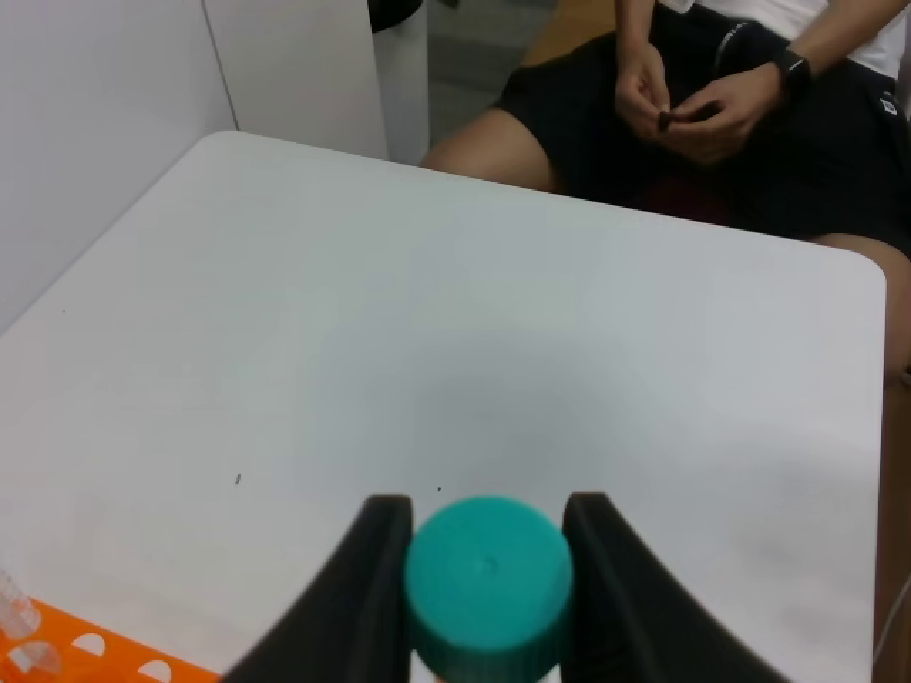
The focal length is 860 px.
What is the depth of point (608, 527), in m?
0.109
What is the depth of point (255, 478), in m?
0.514
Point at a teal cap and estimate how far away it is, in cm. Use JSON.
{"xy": [490, 582], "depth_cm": 9.5}
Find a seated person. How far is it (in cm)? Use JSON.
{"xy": [683, 114], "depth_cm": 85.2}
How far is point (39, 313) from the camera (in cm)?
61.0
